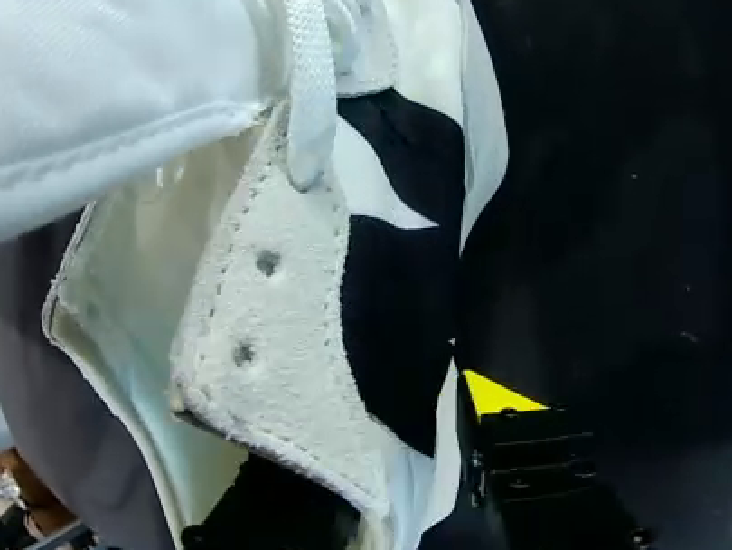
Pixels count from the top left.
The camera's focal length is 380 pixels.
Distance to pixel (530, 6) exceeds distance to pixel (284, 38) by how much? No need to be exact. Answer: Approximately 6 cm.
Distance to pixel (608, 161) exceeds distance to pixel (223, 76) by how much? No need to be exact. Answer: Approximately 6 cm.
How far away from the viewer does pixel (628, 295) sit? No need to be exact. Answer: Approximately 13 cm.
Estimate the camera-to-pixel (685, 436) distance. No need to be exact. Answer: Approximately 12 cm.
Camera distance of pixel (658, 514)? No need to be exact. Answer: Approximately 13 cm.
